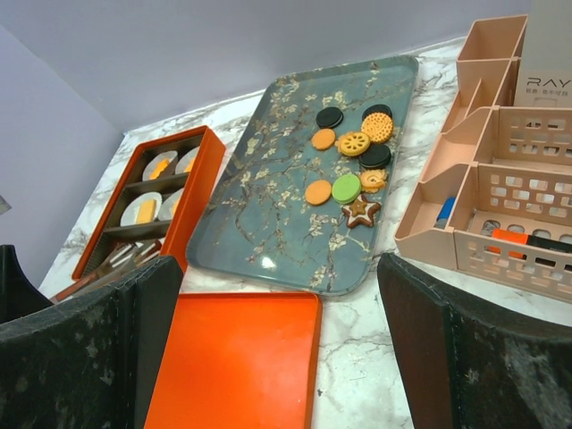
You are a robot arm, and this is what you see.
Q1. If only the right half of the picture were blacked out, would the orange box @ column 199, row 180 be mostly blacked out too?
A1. no

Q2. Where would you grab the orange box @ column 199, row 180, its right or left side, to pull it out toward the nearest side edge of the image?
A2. left

